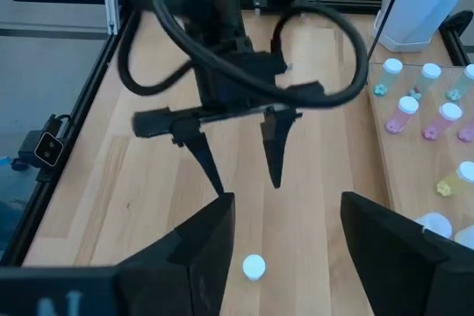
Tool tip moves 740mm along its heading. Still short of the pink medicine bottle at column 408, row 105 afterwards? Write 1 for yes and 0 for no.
0
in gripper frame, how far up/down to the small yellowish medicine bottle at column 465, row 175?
down: 90mm
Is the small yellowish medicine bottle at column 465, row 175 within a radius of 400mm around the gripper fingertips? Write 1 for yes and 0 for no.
1
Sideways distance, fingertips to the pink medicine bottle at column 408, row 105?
right: 197mm
